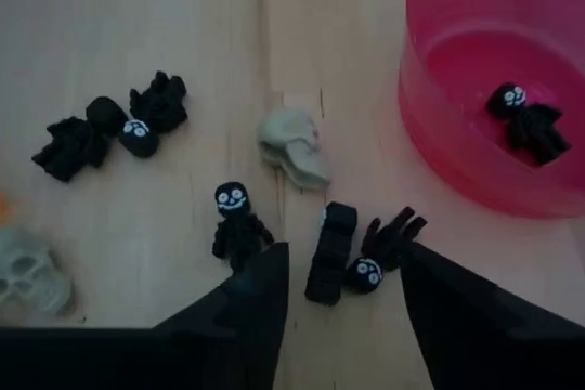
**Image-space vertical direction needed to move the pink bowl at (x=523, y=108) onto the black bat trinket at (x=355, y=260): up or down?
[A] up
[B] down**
[B] down

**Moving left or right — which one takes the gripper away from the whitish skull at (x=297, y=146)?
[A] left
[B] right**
[B] right

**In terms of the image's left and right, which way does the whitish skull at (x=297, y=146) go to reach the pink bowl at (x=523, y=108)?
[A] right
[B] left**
[A] right

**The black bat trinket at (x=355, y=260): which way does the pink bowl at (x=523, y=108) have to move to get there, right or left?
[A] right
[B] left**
[B] left

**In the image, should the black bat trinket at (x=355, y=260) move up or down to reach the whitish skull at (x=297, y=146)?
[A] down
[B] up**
[B] up

